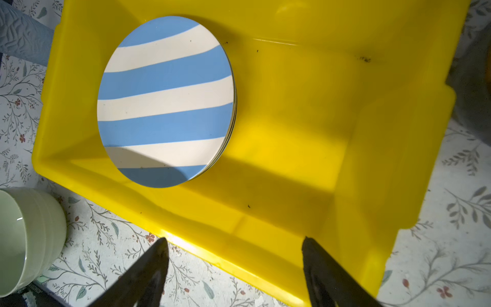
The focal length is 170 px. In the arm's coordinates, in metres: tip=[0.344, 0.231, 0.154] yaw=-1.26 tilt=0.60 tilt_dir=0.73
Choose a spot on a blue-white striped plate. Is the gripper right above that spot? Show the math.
Blue-white striped plate: at (166, 99)
Where the gripper would land: (262, 198)
Offset right in the image: about -0.117 m
Offset up in the image: about 0.120 m
Image right, in the arm's axes = (cos(yaw), sin(yaw)) = (cos(-1.26), sin(-1.26)) = (0.306, -0.952)
Image up, in the arm's axes = (-sin(yaw), cos(yaw)) = (0.952, 0.306)
Move = offset right * image right + offset up * image up = -0.117 * (0.306, -0.952) + 0.120 * (0.952, 0.306) = (0.078, 0.148) m
Target = tip + move = (0.344, 0.231) + (0.078, 0.148) = (0.422, 0.379) m
Distance to move = sqrt(0.078^2 + 0.148^2) = 0.167 m
Lined up (within 0.02 m)? 0.167 >= 0.02, so no
